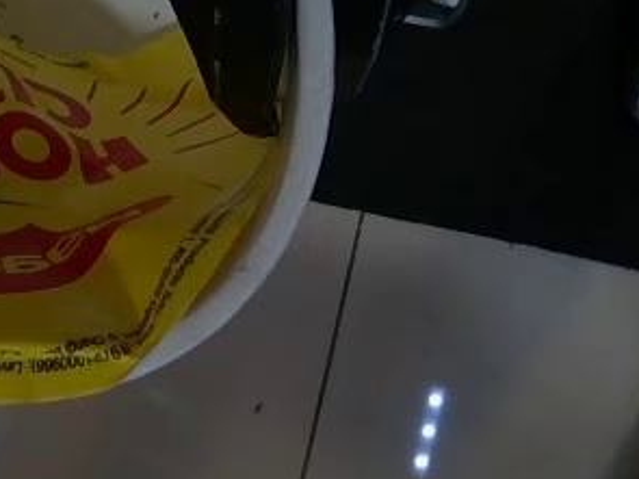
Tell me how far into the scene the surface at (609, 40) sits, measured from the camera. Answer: Around 67cm.
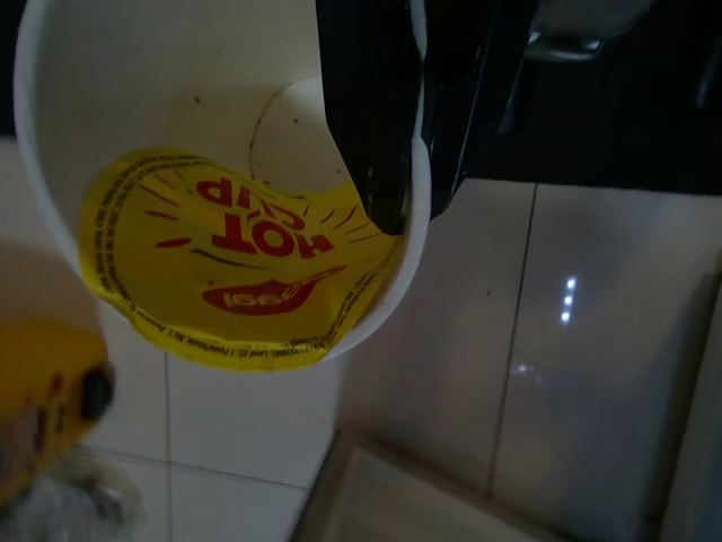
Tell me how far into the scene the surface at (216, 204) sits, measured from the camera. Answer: Around 14cm.
